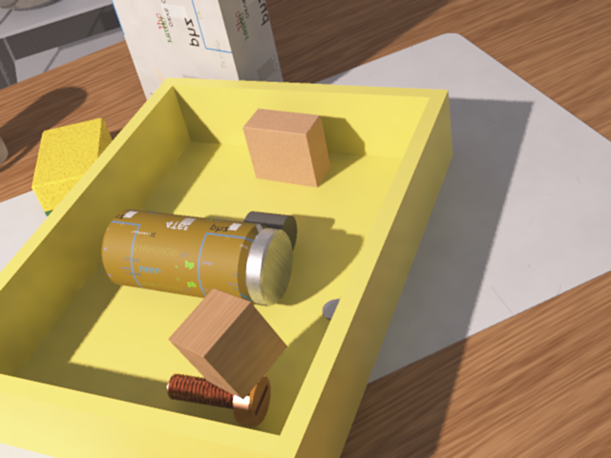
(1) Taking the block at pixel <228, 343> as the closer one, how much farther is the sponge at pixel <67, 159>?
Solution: 29.5 cm.
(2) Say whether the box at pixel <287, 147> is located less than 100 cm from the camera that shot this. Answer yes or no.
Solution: Yes.
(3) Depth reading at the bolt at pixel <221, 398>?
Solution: 58.6 cm.
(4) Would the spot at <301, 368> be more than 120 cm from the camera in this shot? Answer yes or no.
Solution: No.
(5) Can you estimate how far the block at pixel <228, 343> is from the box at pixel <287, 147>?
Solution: 27.5 cm.
